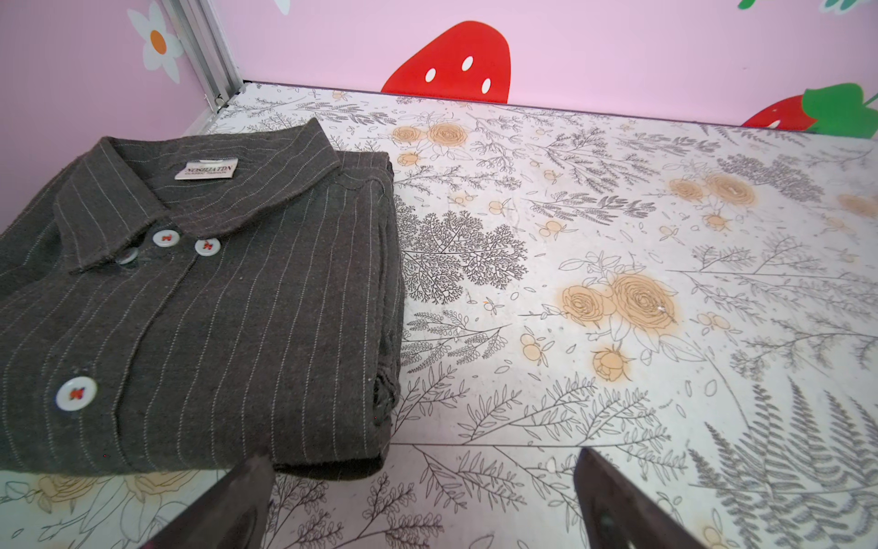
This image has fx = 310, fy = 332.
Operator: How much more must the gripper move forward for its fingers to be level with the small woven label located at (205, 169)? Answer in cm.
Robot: 14.8 centimeters
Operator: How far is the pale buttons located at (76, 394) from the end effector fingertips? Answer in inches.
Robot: 5.2 inches
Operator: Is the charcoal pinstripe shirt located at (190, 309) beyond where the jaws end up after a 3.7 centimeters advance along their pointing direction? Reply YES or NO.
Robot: YES
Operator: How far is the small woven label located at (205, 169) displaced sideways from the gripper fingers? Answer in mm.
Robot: Left 139 millimeters
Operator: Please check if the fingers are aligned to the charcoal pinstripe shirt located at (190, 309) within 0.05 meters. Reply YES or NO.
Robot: NO
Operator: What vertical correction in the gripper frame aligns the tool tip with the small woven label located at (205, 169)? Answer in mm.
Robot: Up 63 millimeters
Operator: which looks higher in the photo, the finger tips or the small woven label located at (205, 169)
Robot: The small woven label located at (205, 169)
